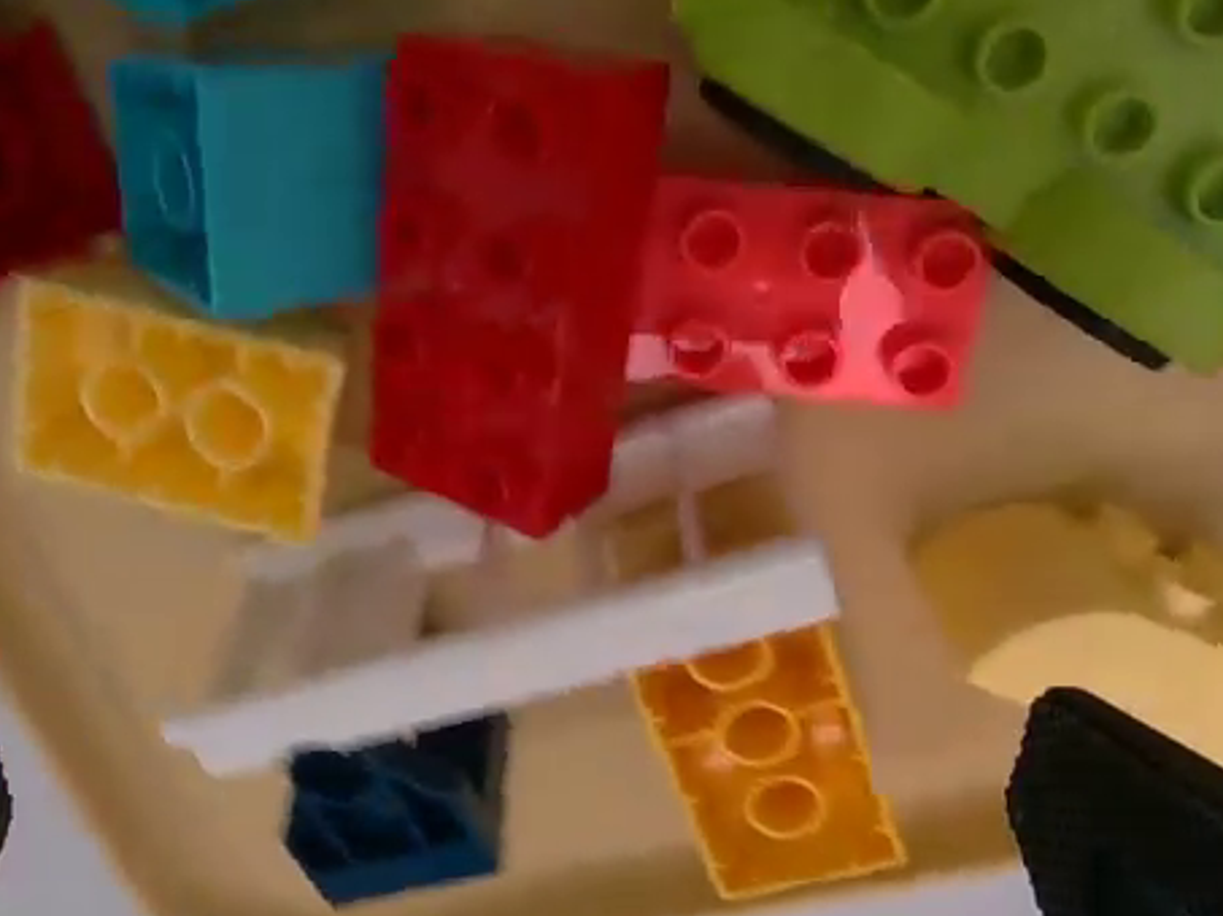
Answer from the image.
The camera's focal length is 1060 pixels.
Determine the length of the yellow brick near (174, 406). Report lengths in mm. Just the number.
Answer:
47
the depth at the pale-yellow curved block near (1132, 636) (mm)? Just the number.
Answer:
150
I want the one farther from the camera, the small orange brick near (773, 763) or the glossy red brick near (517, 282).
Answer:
small orange brick
